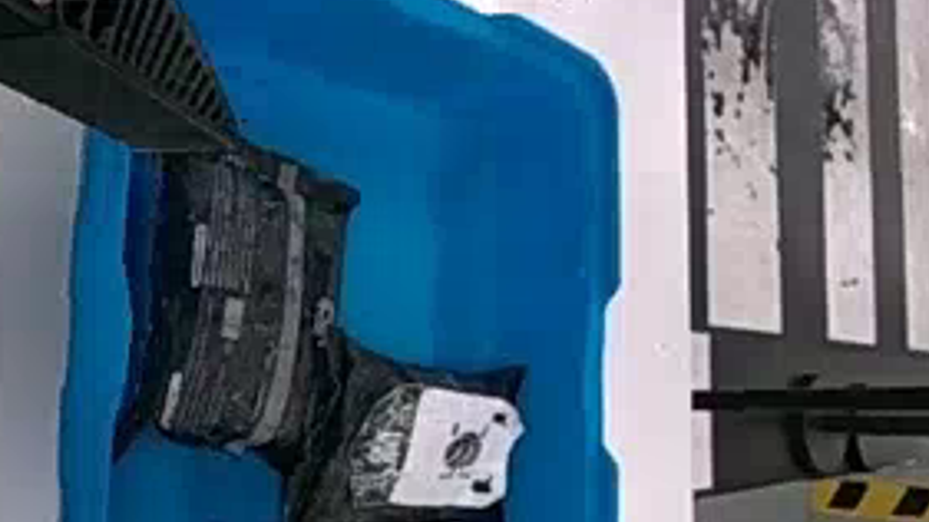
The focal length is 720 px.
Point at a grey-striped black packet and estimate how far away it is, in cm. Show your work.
Position in the image: (236, 219)
Edges: (219, 444), (247, 155)
Span in the image = sqrt((247 - 219)**2 + (444 - 155)**2) = 290 px
Physical span ~ 11.2 cm
Depth = focal length * physical span / span in the image = 720 * 11.2 / 290 = 27.8 cm
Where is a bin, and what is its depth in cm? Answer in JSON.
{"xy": [421, 97], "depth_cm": 36.4}
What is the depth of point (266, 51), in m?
0.313
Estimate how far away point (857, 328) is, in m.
2.572
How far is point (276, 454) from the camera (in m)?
0.288
